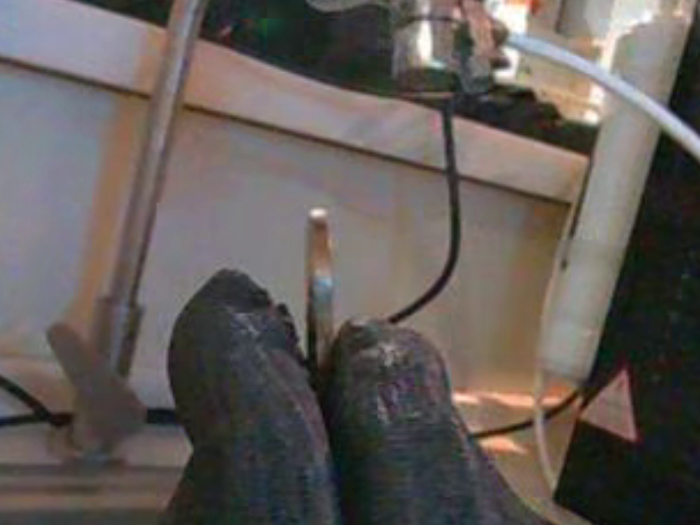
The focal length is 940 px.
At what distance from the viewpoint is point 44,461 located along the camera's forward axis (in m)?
0.466

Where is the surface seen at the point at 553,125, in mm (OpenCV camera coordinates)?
(167, -112, 806)

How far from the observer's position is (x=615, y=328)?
60.3 centimetres

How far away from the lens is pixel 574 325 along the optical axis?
637mm

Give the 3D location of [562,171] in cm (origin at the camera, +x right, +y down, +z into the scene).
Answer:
(16.0, -6.8, 73.7)

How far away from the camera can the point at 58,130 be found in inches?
19.16

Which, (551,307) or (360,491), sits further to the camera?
(551,307)

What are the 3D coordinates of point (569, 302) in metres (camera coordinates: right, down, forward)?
(0.146, 0.029, 0.646)

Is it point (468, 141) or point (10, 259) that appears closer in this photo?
point (10, 259)

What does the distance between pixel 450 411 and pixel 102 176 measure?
0.454 meters

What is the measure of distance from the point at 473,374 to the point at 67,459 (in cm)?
36.0

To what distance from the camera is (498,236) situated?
0.723 metres

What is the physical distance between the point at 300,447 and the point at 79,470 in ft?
1.409

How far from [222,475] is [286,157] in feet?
1.711

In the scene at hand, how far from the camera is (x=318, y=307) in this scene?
100 mm

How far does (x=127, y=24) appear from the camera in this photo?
1.591 feet

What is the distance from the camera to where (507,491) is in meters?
0.073

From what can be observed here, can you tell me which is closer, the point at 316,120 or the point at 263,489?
the point at 263,489

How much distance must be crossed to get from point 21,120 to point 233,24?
0.165 meters

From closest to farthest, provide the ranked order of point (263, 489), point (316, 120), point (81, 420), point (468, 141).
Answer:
point (263, 489) → point (81, 420) → point (316, 120) → point (468, 141)

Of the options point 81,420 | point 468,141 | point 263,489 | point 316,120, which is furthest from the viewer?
point 468,141

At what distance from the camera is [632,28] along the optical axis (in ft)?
2.139

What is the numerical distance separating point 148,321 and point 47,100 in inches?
5.72
